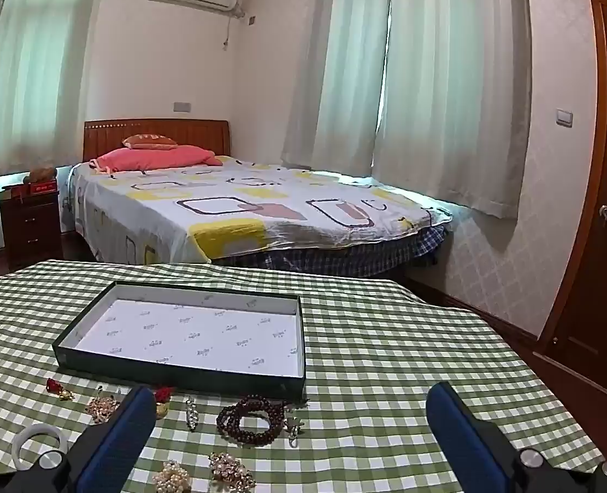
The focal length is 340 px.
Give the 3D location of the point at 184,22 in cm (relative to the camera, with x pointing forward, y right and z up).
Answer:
(240.3, -101.6, 207.9)

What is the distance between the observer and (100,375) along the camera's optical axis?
342 millimetres

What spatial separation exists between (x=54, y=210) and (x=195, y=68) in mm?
1754

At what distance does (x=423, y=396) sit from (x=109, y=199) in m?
1.34

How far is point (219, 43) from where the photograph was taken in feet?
8.94

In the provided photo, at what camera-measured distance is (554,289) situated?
134.9 cm

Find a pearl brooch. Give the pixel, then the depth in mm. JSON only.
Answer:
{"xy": [171, 486], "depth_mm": 215}

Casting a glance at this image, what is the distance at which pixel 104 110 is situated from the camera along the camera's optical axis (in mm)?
2194

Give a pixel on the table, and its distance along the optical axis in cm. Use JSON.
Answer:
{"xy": [410, 385], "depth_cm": 40.5}

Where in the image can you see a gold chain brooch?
(231, 473)

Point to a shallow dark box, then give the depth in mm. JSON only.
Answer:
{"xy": [178, 374], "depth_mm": 341}

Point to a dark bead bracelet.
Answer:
[250, 421]

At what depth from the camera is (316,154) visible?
222.1 cm

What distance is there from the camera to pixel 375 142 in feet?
6.55

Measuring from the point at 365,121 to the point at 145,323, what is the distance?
183.4cm

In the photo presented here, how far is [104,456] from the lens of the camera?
6.1cm

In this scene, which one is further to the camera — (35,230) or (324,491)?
(35,230)

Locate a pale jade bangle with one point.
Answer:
(37,430)

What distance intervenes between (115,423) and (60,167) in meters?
2.67

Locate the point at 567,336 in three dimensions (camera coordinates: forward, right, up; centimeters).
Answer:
(132.2, 141.4, -41.0)

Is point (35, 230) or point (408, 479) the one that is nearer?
point (408, 479)

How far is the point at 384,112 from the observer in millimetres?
1862

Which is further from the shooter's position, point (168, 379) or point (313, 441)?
point (168, 379)
